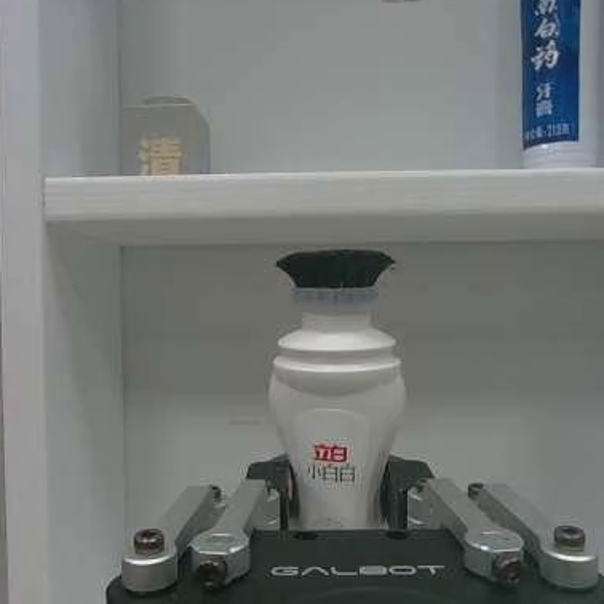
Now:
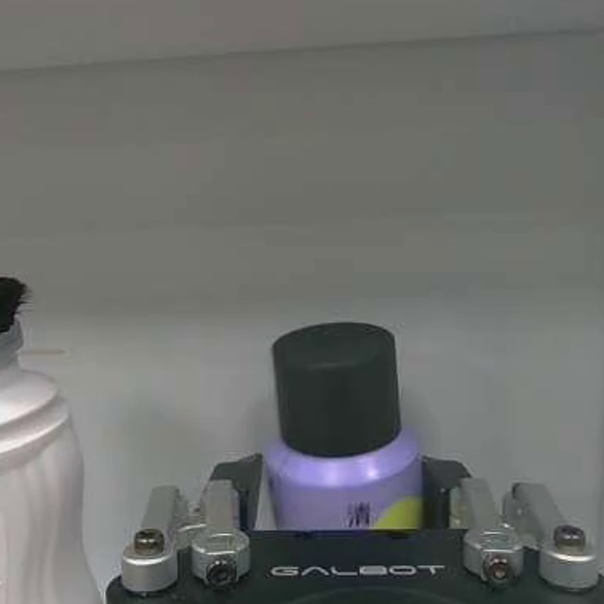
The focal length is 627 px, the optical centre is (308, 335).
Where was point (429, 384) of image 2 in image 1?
[504, 453]
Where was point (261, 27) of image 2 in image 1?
[423, 235]
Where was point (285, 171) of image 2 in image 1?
[417, 313]
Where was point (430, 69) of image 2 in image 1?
[507, 258]
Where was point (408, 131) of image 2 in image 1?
[493, 293]
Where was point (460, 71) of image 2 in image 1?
[525, 260]
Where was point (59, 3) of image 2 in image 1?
[342, 226]
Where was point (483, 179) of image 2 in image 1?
[539, 323]
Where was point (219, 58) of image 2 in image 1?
[382, 245]
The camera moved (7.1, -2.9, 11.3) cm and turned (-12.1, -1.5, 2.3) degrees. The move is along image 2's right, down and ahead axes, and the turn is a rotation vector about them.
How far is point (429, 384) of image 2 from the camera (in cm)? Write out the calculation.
Match in image 1: (504, 453)
Lens distortion: small
Without the rotation = (504, 453) rotated by (12.1, 1.5, -2.3) degrees = (521, 311)
Parallax in x = 521 − 429 = 92 px
Pixels from centre = 521 − 308 = 213 px
Depth = (focal length × move right − pixels from centre × move ahead) ÷ parallax = (627 × 7.1 − 213 × 11.3) ÷ 92 = (4451.7 − 2406.9) ÷ 92 = 2044.8 ÷ 92 = 22.2 cm
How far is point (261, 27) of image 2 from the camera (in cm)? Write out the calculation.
Match in image 1: (423, 235)
Lens distortion: small
Without the rotation = (423, 235) rotated by (12.1, 1.5, -2.3) degrees = (440, 86)
Parallax in x = 440 − 261 = 179 px
Pixels from centre = 440 − 308 = 132 px
Depth = (focal length × move right − pixels from centre × move ahead) ÷ parallax = (627 × 7.1 − 132 × 11.3) ÷ 179 = (4451.7 − 1491.6) ÷ 179 = 2960.1 ÷ 179 = 16.5 cm
